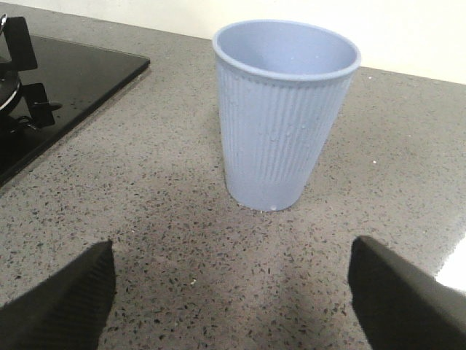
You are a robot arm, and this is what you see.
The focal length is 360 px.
**Question:** Tell me how the hand must move, in its own frame, to be at the light blue ribbed cup at (267, 122). [centimeters] Reply in plain English.
**Answer:** 1.7 cm to the right, 2.9 cm up and 8.0 cm forward in the hand's frame.

